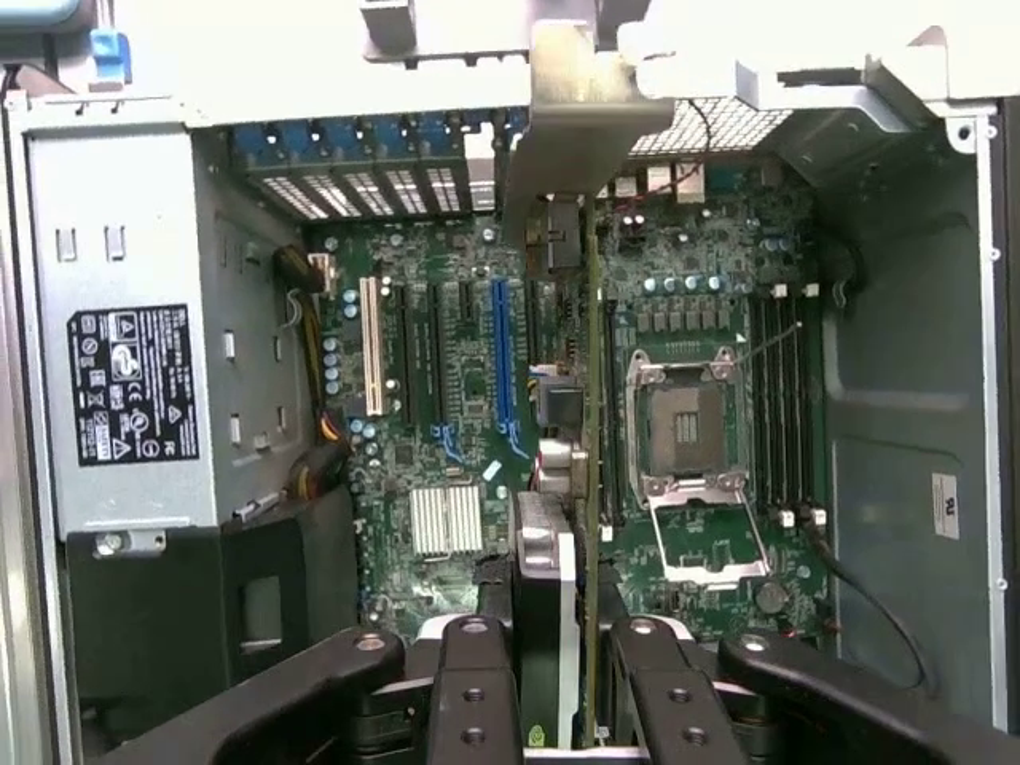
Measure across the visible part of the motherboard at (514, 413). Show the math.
Actual span ~ 30.6 cm
Edges: (347, 422), (822, 398)
Span in pixels = sqrt((822 - 347)**2 + (422 - 398)**2) = 476 px
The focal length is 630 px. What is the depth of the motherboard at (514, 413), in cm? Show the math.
Depth = focal length * actual span / span in pixels = 630 * 30.6 / 476 = 40.5 cm
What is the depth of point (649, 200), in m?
0.39
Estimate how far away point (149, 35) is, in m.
0.41
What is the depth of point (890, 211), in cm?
32.6
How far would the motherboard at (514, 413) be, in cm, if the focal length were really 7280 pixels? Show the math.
Depth = focal length * actual span / span in pixels = 7280 * 30.6 / 476 = 468.0 cm
